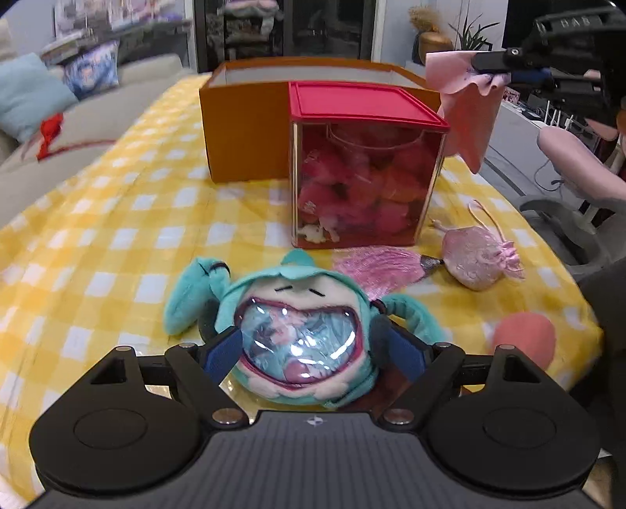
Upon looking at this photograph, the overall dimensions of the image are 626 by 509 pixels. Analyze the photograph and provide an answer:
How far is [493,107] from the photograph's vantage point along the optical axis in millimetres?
159

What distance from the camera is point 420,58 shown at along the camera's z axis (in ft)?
6.306

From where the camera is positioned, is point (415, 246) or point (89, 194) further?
point (89, 194)

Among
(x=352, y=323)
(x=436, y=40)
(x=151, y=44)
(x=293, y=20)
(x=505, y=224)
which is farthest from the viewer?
(x=293, y=20)

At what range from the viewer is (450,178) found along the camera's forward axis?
13.52 inches

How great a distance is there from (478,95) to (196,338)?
0.842ft

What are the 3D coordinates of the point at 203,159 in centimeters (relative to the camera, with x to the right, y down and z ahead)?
(-14.7, -13.4, 35.3)

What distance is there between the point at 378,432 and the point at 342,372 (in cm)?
9.0

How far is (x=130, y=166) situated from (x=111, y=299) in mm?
251

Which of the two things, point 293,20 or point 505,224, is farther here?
point 293,20

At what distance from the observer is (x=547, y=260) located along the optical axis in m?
0.246

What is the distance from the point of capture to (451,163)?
37.8 cm

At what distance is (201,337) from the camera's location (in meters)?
0.180

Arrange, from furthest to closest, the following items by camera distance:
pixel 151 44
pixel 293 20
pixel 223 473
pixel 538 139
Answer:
pixel 293 20, pixel 151 44, pixel 538 139, pixel 223 473

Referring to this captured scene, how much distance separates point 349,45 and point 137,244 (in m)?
2.916

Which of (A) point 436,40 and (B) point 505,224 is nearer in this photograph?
(B) point 505,224

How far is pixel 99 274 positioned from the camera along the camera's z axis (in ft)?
0.691

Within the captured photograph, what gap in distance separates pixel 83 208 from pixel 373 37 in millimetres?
2865

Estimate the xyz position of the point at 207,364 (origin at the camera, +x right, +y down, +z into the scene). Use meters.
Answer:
(-0.039, 0.038, 0.097)

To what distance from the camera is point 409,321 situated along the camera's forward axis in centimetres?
18.0

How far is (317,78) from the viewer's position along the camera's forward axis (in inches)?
16.09

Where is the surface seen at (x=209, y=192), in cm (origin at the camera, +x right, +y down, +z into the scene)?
(-11.4, -7.4, 29.7)

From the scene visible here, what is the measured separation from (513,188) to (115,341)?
1518mm
